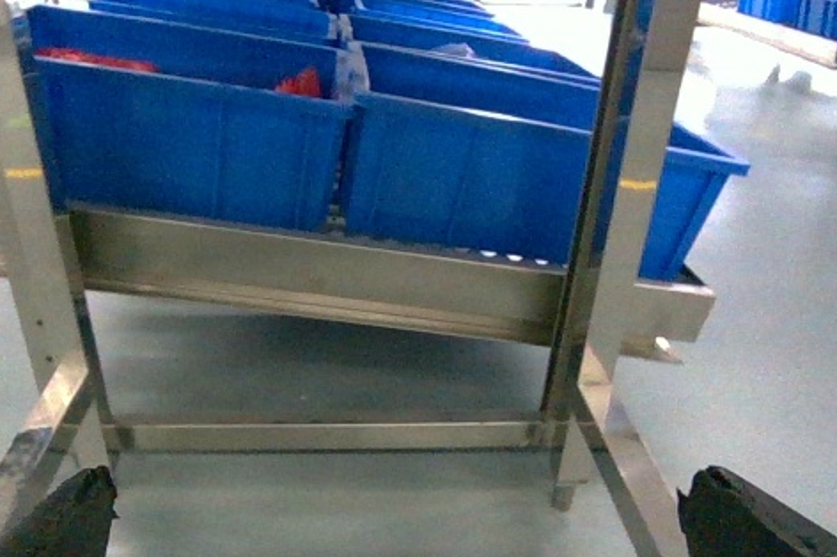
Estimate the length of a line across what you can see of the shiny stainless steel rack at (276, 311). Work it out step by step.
Actual size ≈ 83.3 cm
Endpoints: (18, 311), (708, 311)
Size in pixels = 708 - 18 = 690 px
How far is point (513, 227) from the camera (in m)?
0.904
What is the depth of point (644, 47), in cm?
62.9
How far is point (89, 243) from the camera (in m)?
0.849
